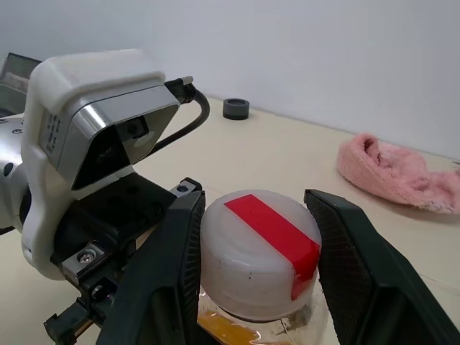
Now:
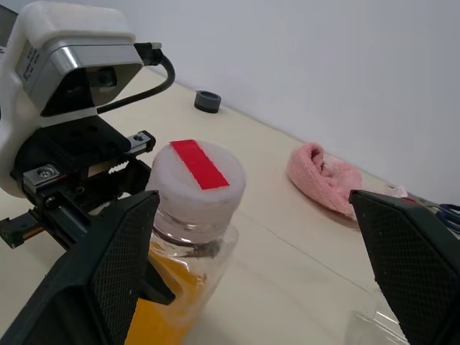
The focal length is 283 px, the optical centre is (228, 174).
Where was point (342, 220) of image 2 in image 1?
[414, 213]
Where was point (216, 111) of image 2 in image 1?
[246, 117]
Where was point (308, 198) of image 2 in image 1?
[369, 194]
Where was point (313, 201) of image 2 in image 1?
[375, 197]
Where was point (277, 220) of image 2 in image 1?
hidden
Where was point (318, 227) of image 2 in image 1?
[389, 227]
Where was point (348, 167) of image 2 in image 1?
[408, 151]
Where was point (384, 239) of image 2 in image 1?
on the gripper
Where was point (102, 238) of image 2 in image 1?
on the gripper
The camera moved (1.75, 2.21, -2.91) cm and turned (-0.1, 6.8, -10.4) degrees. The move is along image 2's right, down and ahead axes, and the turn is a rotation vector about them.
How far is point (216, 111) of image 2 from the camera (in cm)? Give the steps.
In image 1: (246, 117)
Lens distortion: small
Corrected for the turn = (246, 117) rotated by (0.1, -6.8, 10.4) degrees = (223, 118)
Shift in x = 223 − 216 = 7 px, too small to triangulate
Depth by eye ≈ 70.1 cm
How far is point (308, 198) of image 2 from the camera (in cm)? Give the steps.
In image 1: (369, 194)
Lens distortion: small
Corrected for the turn = (369, 194) rotated by (0.1, -6.8, 10.4) degrees = (324, 214)
Shift in x = 324 − 308 = 16 px
Pixels from centre = 324 − 228 = 96 px
Depth = (focal length × move right − pixels from centre × move ahead) ÷ shift = (283 × 1.75 − 96 × (-2.91)) ÷ 16 = (495.25 − (-279.36)) ÷ 16 = 774.61 ÷ 16 = 48.4 cm
